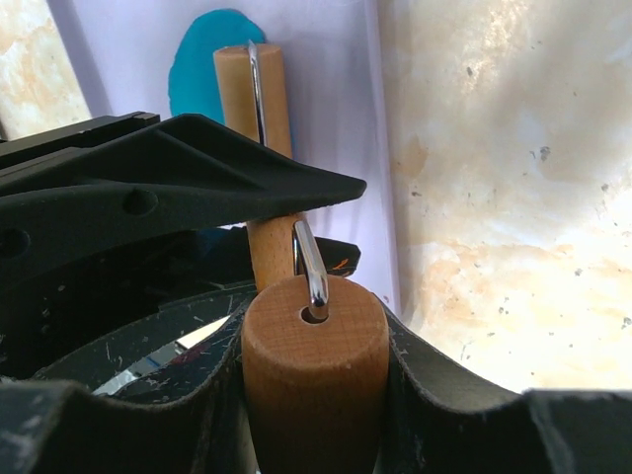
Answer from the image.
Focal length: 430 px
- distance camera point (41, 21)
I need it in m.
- The depth is 0.303 metres.
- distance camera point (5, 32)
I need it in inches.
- It's 13.2 inches away.
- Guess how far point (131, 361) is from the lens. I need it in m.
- Maybe 0.147 metres.
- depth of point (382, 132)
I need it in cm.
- I'd say 19.9 centimetres.
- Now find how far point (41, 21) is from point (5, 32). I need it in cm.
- Estimated: 5.7 centimetres.
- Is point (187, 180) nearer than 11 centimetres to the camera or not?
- no
